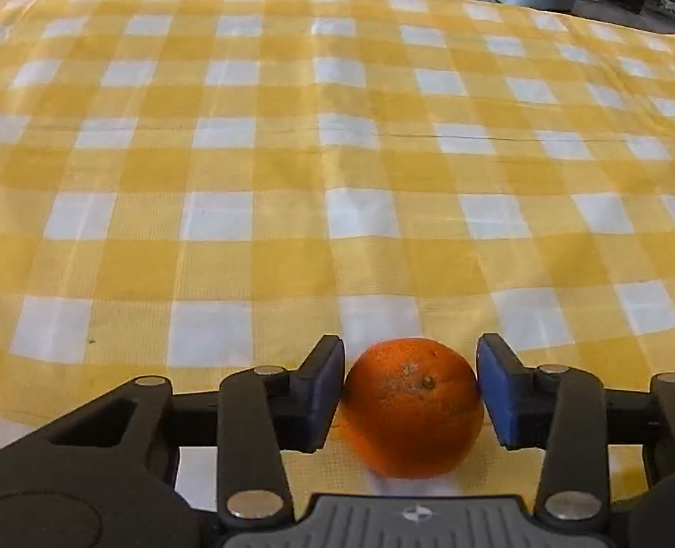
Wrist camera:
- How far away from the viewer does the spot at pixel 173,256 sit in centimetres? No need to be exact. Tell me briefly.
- Close to 21 cm.
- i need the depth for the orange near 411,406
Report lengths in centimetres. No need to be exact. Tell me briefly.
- It's about 14 cm away.
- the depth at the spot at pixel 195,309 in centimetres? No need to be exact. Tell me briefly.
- Close to 20 cm.
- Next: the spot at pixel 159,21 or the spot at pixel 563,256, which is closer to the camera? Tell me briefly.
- That would be the spot at pixel 563,256.
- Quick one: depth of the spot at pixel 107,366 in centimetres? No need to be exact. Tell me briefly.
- Approximately 18 cm.
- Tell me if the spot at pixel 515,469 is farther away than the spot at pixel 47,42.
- No.
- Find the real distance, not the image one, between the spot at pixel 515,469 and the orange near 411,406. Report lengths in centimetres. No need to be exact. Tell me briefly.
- That's roughly 6 cm.
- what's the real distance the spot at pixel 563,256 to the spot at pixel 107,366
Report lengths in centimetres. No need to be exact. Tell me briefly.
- That's roughly 20 cm.
